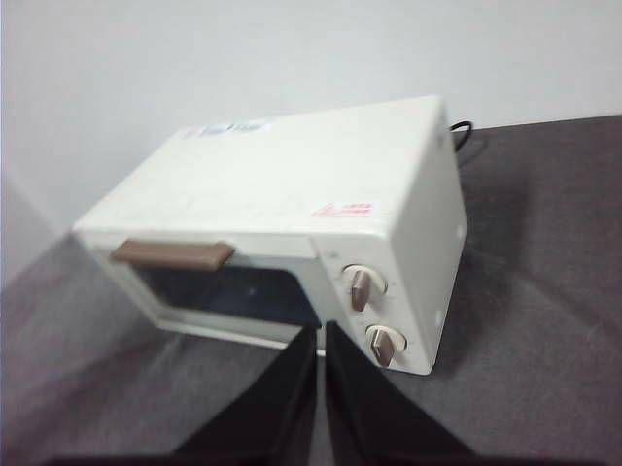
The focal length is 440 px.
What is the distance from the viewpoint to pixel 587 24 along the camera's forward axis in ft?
1.901

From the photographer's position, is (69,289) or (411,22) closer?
(411,22)

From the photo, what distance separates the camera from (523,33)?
61.4 centimetres

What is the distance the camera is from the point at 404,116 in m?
0.414

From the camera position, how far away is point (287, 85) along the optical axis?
0.786 meters

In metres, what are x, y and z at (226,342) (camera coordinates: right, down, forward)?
(-0.116, 0.140, 0.553)

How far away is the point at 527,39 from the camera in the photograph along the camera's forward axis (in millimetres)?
618

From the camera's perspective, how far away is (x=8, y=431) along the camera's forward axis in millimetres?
555

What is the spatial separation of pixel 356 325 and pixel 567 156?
0.425 m

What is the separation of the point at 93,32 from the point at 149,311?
1.918ft

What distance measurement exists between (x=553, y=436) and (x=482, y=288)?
0.168m

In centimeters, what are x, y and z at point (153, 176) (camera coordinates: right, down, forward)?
(-18.9, -6.3, 50.0)

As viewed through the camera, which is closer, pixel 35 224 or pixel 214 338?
pixel 214 338

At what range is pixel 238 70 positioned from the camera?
0.789 m

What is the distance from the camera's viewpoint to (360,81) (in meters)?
0.741

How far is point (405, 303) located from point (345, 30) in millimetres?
508

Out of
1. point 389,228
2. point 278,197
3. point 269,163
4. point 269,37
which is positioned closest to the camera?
point 389,228

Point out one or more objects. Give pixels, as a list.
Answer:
- black cable (468,126)
